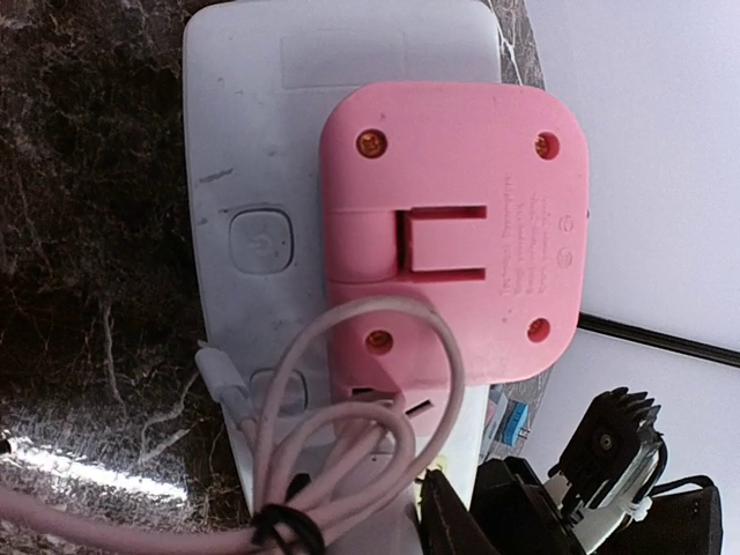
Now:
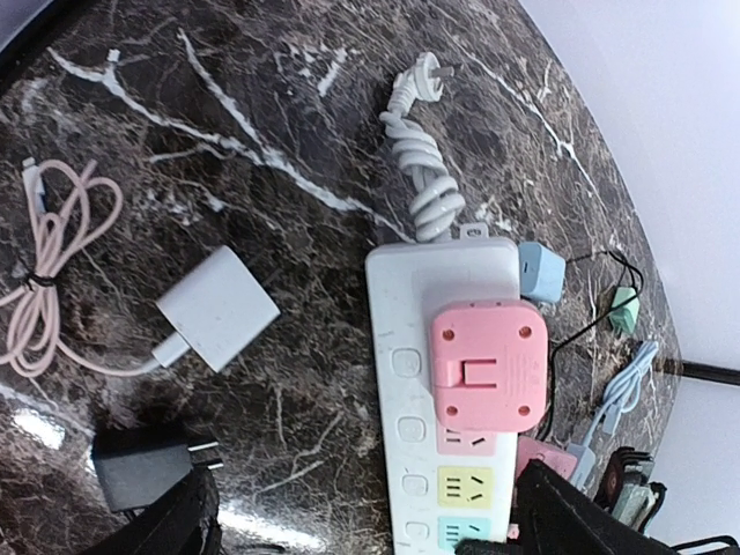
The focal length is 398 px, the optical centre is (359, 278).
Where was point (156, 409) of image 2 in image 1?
out of view
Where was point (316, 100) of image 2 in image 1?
out of view
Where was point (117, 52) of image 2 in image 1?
out of view
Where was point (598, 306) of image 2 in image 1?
hidden
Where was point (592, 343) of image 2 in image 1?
hidden
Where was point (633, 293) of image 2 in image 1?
hidden
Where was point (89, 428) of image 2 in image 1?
out of view
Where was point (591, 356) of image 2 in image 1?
hidden
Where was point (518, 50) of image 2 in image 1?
out of view
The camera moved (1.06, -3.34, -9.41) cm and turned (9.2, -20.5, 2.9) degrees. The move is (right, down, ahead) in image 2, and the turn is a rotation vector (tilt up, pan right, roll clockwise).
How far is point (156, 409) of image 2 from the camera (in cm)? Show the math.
Match in image 1: out of view, so can't triangulate
Estimated depth ≈ 17.6 cm
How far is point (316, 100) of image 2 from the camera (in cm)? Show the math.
Match in image 1: out of view, so can't triangulate
Estimated depth ≈ 21.4 cm
